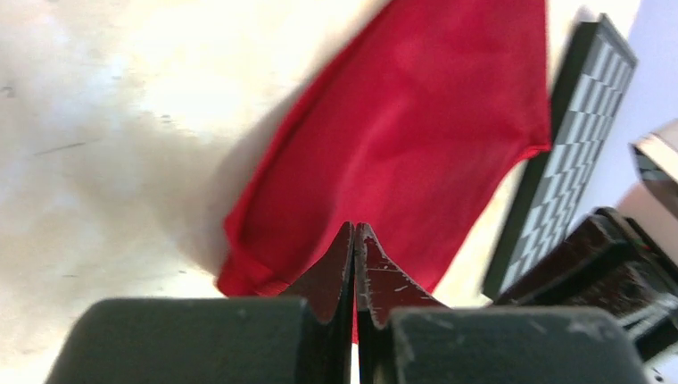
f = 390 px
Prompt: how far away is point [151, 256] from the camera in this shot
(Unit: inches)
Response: 4.9 in

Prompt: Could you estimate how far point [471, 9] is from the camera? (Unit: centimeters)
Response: 19.6 cm

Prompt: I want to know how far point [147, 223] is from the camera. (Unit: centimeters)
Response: 12.0 cm

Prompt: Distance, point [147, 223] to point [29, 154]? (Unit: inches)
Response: 1.4 in

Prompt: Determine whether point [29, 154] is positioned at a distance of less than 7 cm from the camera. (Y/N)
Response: N

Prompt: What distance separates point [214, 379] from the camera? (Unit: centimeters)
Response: 3.0 cm

